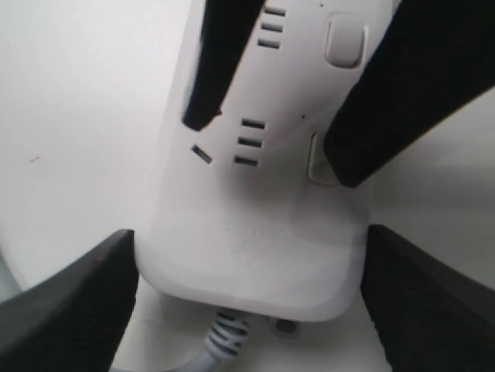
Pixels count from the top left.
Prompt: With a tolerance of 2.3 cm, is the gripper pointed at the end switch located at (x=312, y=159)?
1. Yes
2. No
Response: 2.

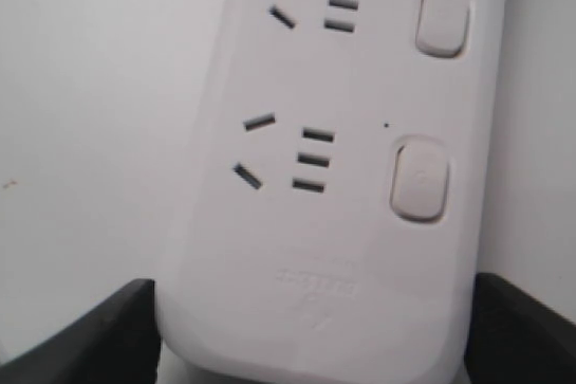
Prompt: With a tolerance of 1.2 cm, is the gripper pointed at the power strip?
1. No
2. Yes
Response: 1.

